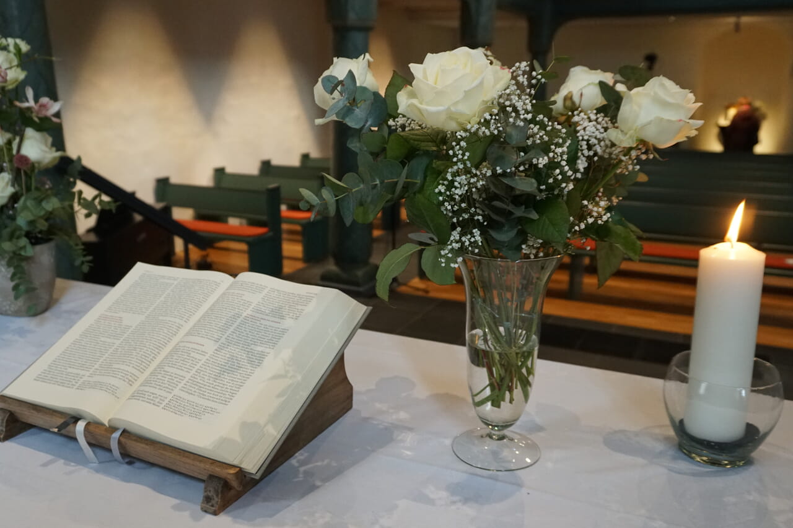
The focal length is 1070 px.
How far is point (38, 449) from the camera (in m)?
1.25
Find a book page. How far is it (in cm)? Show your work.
Pixel: (236, 366)
Endpoints: (144, 435), (334, 290)
Apparent size = √((334 − 144)² + (435 − 290)²) = 239 px
Real size ≈ 27.1 cm
Distance = focal length × real size / apparent size = 1070 × 27.1 / 239 = 121.3 cm
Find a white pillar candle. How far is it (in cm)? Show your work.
Pixel: (724, 338)
Endpoints: (712, 441), (741, 205)
Apparent size = √((741 − 712)² + (441 − 205)²) = 238 px
Real size ≈ 25.5 cm
Distance = focal length × real size / apparent size = 1070 × 25.5 / 238 = 114.6 cm
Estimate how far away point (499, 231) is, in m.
1.08
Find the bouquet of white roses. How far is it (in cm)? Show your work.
Pixel: (499, 155)
Endpoints: (302, 190), (696, 130)
Apparent size = √((696 − 302)² + (190 − 130)²) = 399 px
Real size ≈ 40.1 cm
Distance = focal length × real size / apparent size = 1070 × 40.1 / 399 = 107.5 cm
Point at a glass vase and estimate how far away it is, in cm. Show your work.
Pixel: (501, 356)
Endpoints: (495, 470), (507, 261)
Apparent size = √((507 − 495)² + (470 − 261)²) = 209 px
Real size ≈ 22.9 cm
Distance = focal length × real size / apparent size = 1070 × 22.9 / 209 = 117.2 cm
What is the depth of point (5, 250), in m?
1.60
